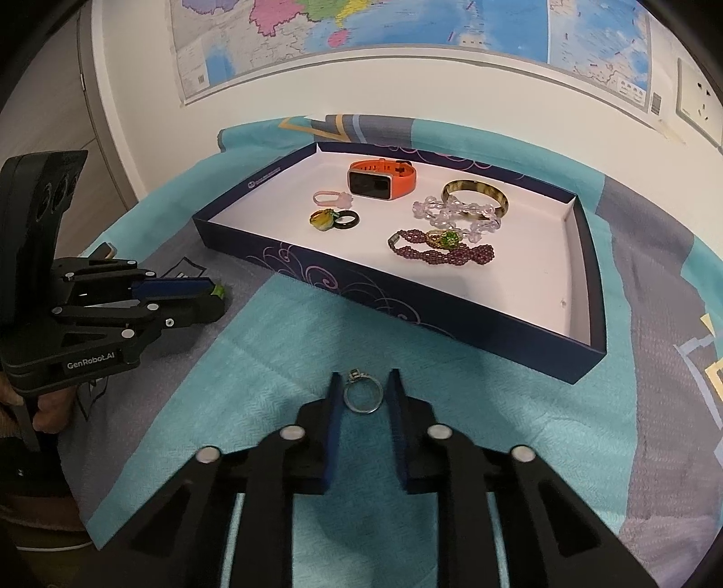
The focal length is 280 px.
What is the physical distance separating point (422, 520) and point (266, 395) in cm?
9.3

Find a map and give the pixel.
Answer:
[361,27]

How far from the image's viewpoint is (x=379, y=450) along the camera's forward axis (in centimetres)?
10.8

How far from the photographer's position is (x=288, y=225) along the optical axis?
0.714 ft

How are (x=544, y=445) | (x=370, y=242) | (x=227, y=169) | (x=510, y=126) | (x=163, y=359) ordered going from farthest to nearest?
(x=227, y=169)
(x=510, y=126)
(x=370, y=242)
(x=163, y=359)
(x=544, y=445)

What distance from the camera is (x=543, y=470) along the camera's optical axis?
2.22 inches

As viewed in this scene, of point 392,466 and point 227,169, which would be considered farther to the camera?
point 227,169

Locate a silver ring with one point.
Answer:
(363, 398)

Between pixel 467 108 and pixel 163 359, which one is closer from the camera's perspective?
pixel 163 359

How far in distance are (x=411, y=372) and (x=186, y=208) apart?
1.082 ft

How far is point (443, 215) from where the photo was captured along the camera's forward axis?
0.21 m

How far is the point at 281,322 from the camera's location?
0.16 metres

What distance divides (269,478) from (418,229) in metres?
0.19

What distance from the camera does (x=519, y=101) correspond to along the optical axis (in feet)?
0.70

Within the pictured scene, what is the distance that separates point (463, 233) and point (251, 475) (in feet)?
0.64

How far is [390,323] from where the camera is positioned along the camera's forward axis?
149mm

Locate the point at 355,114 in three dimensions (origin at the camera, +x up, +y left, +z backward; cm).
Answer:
(28.7, 1.1, -32.7)

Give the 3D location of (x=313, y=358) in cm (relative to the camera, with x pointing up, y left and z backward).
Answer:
(-2.4, 2.6, -14.0)

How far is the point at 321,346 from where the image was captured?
5.66 inches
